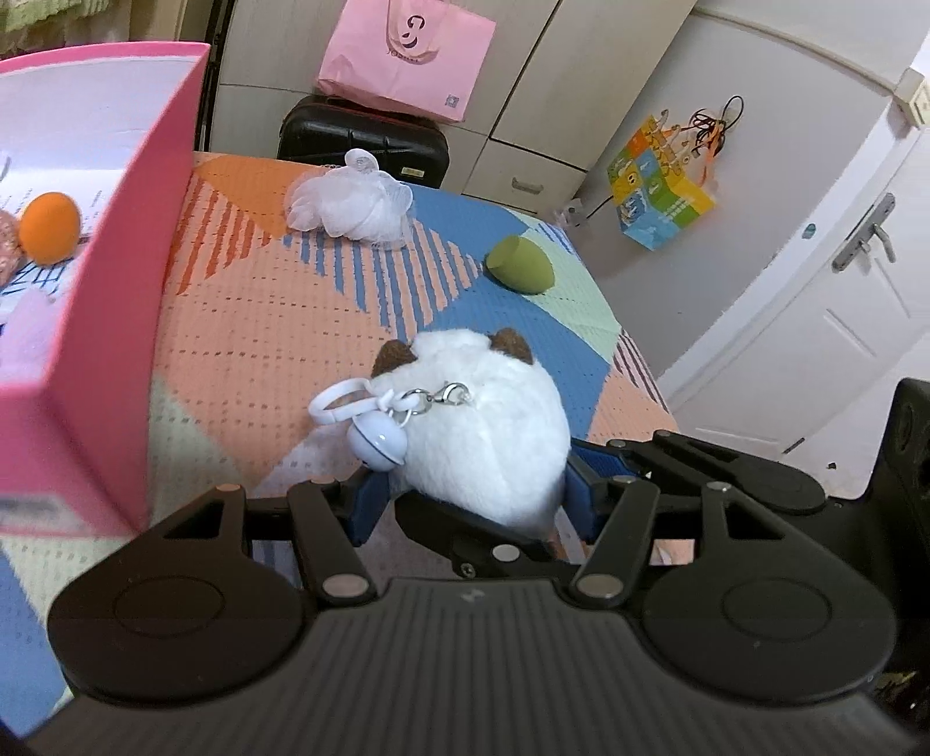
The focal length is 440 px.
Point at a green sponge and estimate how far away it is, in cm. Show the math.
Location: (521, 265)
Endpoints: (496, 243), (544, 292)
Span in the image = sqrt((544 - 496)^2 + (292 - 243)^2) = 69 px
Real span: about 5.4 cm
Distance from the camera = focal length * real span / span in the image = 440 * 5.4 / 69 = 34.4 cm
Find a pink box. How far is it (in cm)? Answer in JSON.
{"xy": [110, 325], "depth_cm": 10.1}
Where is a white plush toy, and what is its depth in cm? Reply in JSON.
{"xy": [482, 425], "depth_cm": 12.7}
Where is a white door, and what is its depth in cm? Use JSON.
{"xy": [814, 325], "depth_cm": 76.9}
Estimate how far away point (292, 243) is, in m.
0.269
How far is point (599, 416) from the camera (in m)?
0.288
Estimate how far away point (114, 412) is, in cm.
10.6
